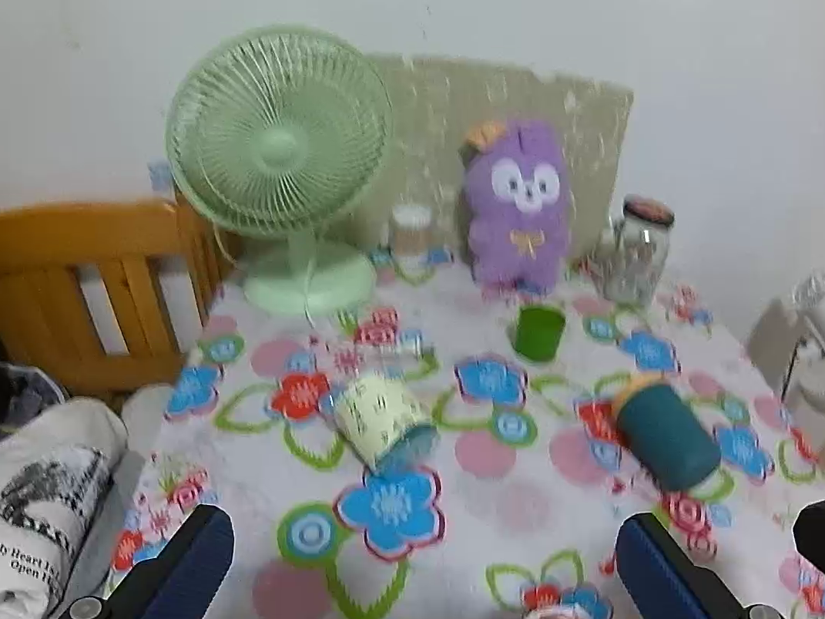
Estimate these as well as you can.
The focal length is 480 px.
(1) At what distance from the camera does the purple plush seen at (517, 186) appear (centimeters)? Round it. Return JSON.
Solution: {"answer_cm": 56}
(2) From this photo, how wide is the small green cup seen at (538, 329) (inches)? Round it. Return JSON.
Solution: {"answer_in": 2}
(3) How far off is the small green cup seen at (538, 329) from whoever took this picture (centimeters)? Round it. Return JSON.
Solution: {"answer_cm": 48}
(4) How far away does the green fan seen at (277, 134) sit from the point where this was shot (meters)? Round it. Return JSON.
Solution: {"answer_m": 0.36}
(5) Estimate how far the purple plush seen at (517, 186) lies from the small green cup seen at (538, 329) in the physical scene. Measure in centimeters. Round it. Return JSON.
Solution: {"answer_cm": 20}
